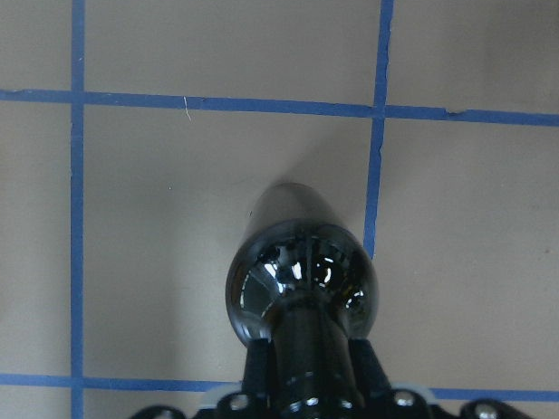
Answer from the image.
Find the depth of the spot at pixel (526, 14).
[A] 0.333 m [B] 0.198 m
[A]
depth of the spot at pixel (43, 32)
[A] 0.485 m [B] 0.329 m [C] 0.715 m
[B]
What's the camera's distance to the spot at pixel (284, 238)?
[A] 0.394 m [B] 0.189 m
[B]
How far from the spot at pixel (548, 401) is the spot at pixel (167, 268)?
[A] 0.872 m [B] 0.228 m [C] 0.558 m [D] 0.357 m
[D]
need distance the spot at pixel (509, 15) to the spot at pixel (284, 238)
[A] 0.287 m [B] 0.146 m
[A]
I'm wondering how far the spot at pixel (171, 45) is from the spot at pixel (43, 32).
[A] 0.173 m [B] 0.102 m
[B]
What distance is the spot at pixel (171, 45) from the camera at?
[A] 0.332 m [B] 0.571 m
[A]
